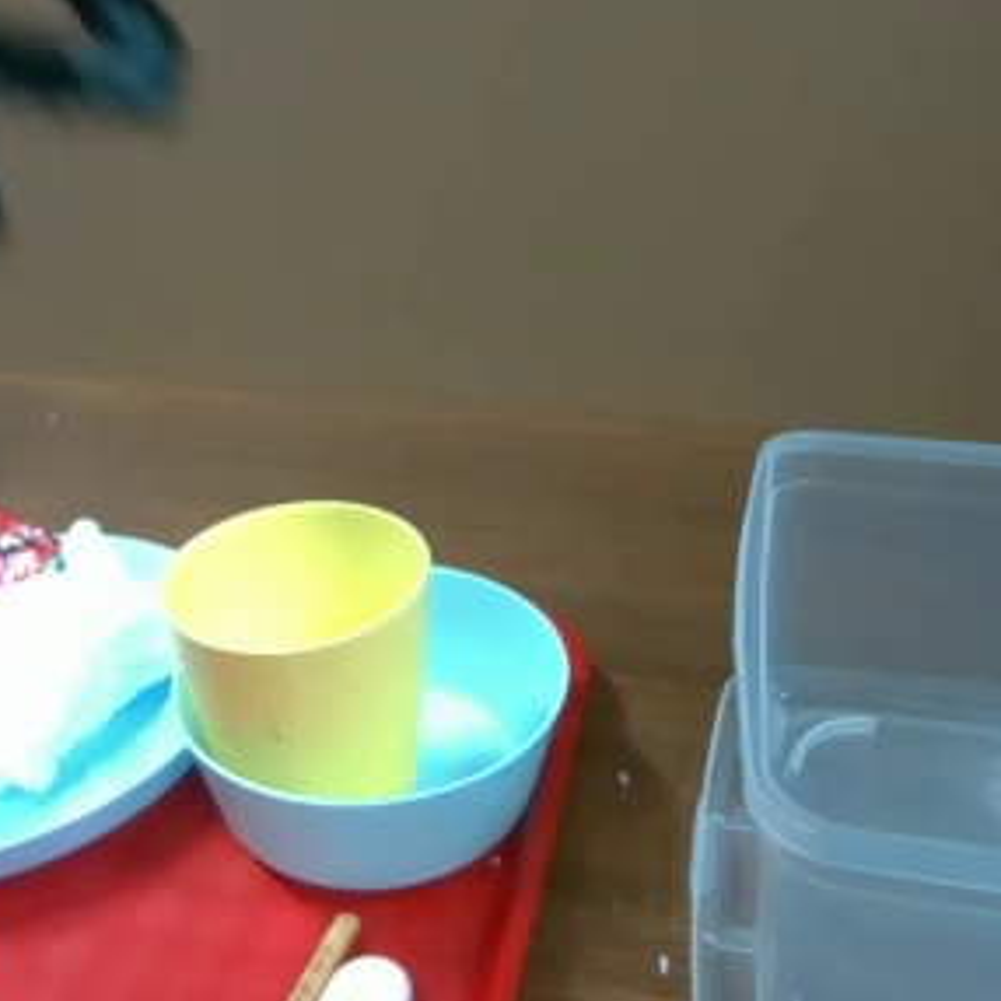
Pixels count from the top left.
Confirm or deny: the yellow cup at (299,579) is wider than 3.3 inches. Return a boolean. false
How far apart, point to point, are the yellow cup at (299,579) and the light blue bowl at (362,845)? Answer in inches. 3.3 inches or so.
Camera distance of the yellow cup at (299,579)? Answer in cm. That's 35.2 centimeters.
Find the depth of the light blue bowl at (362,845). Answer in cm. The light blue bowl at (362,845) sits about 31.0 centimeters away.
